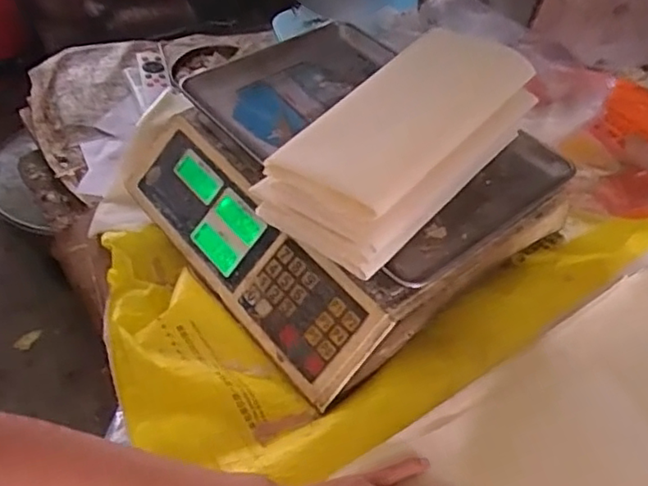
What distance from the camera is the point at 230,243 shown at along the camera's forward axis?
0.57 metres

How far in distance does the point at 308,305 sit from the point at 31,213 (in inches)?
27.98

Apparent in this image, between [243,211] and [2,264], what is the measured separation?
0.88 m

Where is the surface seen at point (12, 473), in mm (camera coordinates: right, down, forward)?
(-174, 129, 341)

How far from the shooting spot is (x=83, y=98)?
2.804ft

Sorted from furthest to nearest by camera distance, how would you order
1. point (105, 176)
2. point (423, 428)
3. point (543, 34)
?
point (543, 34) → point (105, 176) → point (423, 428)

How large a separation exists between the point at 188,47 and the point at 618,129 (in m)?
0.64

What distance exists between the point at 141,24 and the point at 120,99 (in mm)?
914

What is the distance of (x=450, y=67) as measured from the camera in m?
0.54

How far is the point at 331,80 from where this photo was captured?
65.7cm

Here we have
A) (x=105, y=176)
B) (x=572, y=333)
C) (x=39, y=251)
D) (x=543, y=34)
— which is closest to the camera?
(x=572, y=333)

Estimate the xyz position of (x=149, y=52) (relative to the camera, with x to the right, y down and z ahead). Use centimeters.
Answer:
(-25.6, -28.0, 89.8)

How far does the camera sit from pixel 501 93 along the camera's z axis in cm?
53.1

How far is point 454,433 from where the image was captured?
1.540ft

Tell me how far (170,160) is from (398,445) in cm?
36.3

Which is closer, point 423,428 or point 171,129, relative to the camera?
point 423,428

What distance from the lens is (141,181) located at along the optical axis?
0.64m

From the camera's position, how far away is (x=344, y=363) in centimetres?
48.9

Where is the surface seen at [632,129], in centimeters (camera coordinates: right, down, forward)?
(40.3, -14.8, 79.0)

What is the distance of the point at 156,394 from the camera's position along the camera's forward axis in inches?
19.25

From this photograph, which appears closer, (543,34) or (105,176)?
(105,176)

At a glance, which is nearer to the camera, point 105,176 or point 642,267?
point 642,267

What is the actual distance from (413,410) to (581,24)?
2.081 feet
